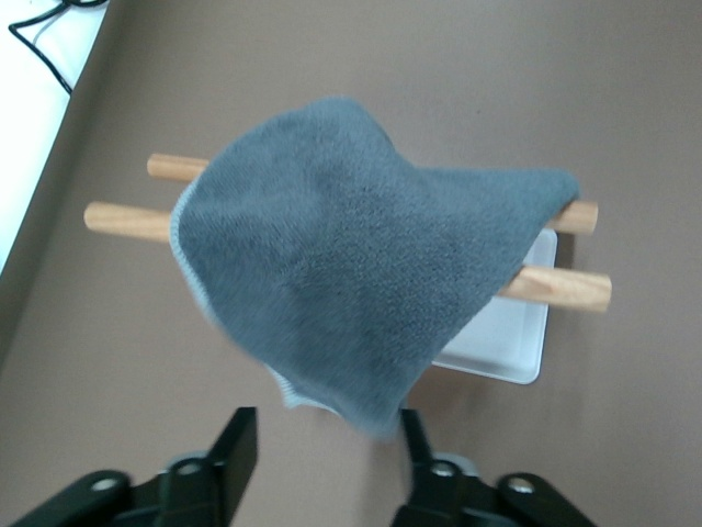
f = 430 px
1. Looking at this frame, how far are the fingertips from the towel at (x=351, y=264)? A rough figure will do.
0.06 meters
